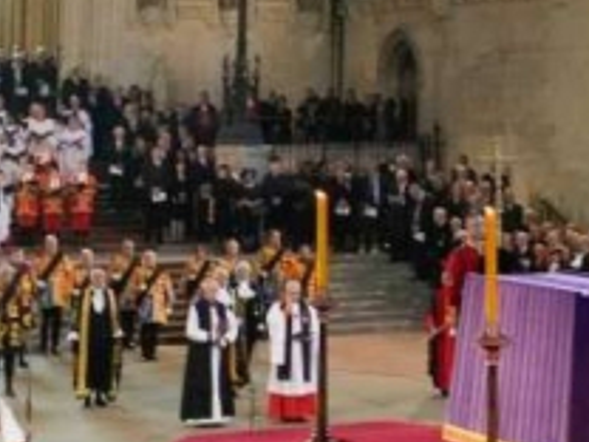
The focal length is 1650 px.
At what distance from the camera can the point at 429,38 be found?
31.2 m

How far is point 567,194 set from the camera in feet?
87.0

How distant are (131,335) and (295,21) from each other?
555 inches

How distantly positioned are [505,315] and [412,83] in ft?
72.8

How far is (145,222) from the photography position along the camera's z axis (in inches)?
1035

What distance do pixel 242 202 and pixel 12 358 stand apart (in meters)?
7.52

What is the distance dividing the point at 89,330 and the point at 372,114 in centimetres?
1524

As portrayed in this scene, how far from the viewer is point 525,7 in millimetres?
27846

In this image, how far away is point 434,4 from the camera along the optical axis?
30378mm

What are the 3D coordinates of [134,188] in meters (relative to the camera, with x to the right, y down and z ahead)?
(-2.57, -0.55, 27.50)

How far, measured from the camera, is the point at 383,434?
39.4ft

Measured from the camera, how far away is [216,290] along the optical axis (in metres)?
16.3

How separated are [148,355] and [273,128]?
10655mm

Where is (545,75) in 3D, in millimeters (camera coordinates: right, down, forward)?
(4169, -2428, 27251)

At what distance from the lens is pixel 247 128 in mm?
29186

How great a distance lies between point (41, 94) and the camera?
30185mm

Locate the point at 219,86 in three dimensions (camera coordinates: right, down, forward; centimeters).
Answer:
(-149, -270, 3343)
